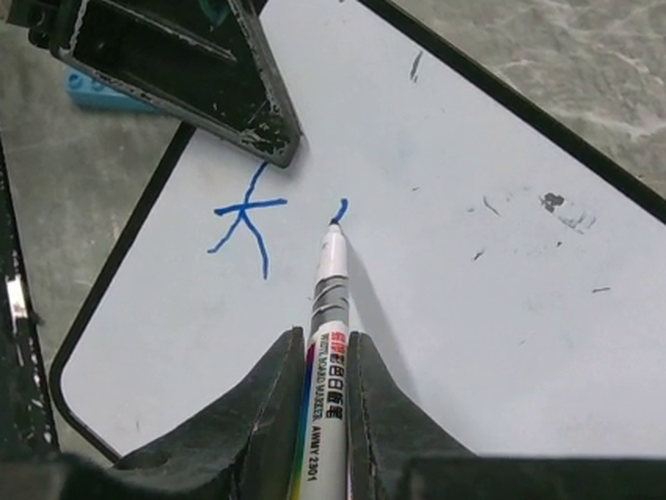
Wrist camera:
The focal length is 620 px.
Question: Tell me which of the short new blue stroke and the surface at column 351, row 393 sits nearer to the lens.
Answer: The surface at column 351, row 393, by the look of it.

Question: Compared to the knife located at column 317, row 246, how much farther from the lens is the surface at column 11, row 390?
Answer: I can't find the knife in this picture.

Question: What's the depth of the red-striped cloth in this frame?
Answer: No red-striped cloth in view, so I can't say.

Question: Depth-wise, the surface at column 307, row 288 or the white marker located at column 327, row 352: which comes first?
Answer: The white marker located at column 327, row 352 is the nearer one.

